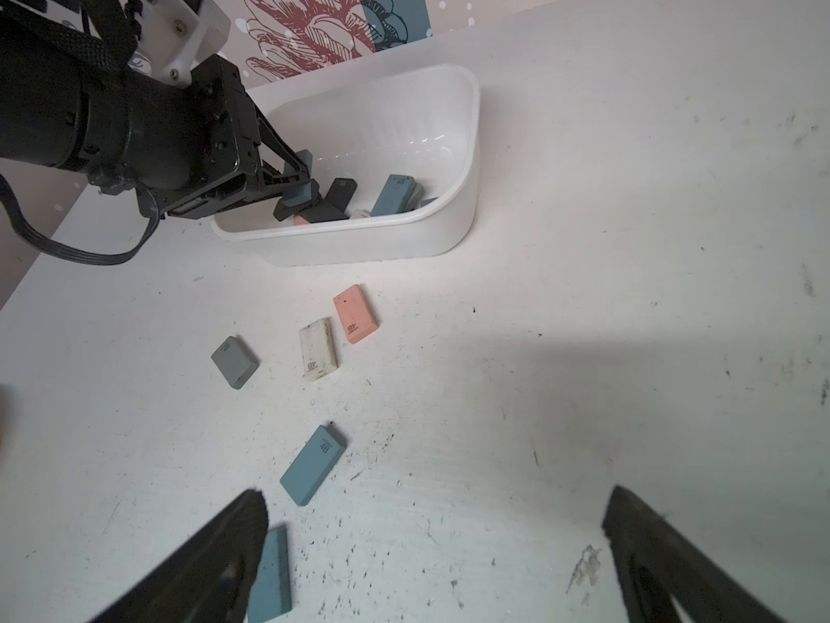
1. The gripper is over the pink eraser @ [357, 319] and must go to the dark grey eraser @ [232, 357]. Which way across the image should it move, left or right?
left
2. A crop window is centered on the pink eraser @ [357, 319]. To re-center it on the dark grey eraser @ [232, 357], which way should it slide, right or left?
left
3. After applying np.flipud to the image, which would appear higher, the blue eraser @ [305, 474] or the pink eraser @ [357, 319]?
the blue eraser
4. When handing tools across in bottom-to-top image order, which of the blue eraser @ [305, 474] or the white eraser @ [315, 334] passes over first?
the blue eraser
